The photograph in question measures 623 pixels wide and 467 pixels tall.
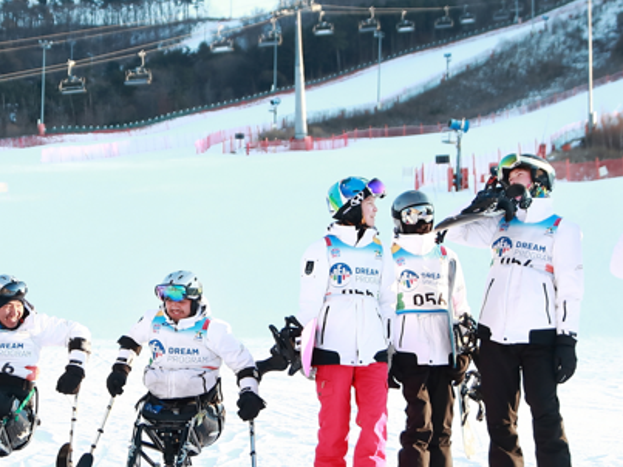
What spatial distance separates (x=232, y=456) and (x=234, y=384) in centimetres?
377

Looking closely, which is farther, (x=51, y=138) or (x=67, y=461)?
(x=51, y=138)

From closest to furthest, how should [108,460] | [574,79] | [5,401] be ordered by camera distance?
[5,401] < [108,460] < [574,79]

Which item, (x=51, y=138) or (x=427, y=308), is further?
(x=51, y=138)

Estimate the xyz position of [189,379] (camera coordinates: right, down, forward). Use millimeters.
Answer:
(-792, 946, 5937)

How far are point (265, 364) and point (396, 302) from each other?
3.15ft

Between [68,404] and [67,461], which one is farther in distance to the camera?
[68,404]

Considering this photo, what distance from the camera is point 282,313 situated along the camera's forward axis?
1700cm

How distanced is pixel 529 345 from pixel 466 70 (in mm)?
70734

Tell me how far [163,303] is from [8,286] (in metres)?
1.04

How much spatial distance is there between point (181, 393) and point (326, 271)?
1224 millimetres

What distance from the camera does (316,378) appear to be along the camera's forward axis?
6.02 metres

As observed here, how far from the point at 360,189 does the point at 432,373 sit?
132 centimetres

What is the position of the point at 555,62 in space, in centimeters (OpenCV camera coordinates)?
(1903, -1347, 7530)

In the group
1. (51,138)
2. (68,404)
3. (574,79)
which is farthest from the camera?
(574,79)

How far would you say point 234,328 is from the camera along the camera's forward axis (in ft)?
51.0

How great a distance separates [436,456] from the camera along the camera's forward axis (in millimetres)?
6266

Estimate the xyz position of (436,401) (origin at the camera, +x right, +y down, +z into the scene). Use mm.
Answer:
(815, 1108, 6268)

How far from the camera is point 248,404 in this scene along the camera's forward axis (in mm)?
5715

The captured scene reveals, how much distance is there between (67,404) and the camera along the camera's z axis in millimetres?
9863

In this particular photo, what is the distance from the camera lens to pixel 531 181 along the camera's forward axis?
6169 mm

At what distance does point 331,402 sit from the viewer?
584 centimetres

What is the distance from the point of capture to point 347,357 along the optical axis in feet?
19.1
